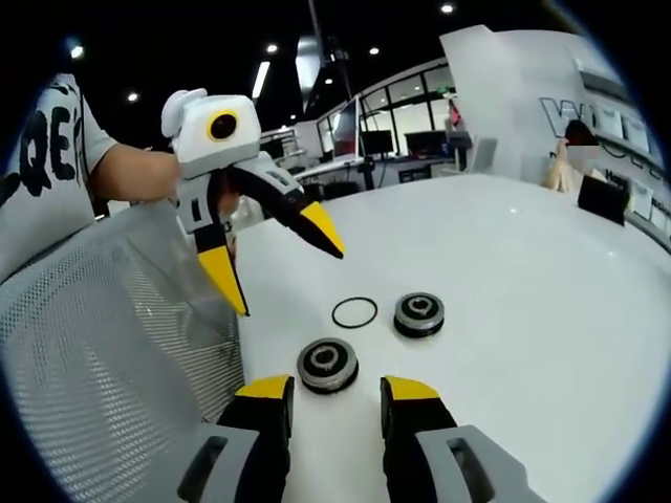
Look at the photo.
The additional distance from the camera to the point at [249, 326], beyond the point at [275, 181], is 4.2 centimeters.
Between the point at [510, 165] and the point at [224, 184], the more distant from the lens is the point at [510, 165].
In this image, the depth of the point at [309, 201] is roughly 17.1 centimeters.
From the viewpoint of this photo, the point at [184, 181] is 14.3 centimeters away.
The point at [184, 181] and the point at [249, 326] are 15.5 centimeters apart.
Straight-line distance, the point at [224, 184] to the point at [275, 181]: 5.7 centimeters.
